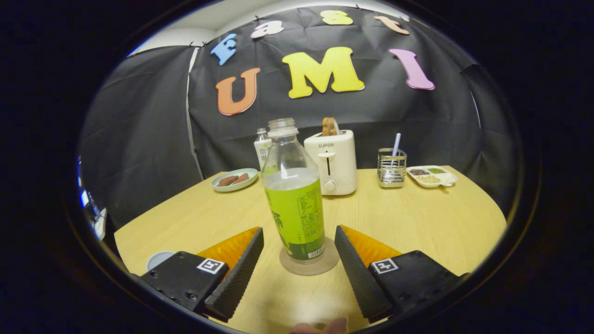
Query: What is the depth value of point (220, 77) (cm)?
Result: Around 63.7 centimeters.
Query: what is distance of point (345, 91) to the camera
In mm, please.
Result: Around 520 millimeters.
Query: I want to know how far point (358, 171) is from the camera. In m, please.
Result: Around 0.578 meters.
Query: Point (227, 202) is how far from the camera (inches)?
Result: Around 16.8 inches.
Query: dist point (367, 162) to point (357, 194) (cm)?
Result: Around 25.9 centimeters.
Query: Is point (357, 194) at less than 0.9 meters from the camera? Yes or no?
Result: Yes.
